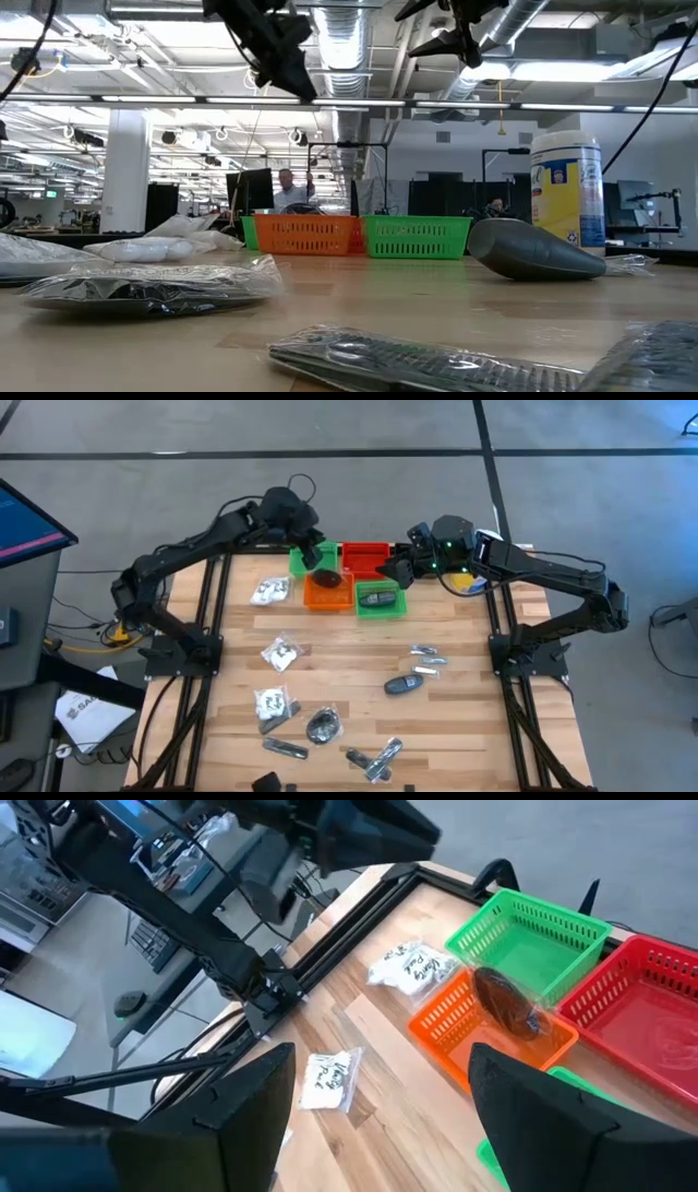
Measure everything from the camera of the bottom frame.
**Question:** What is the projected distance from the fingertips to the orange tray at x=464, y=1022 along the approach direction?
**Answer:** Around 32 centimetres to go.

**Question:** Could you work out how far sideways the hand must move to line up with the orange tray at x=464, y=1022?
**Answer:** Just about 14 centimetres right.

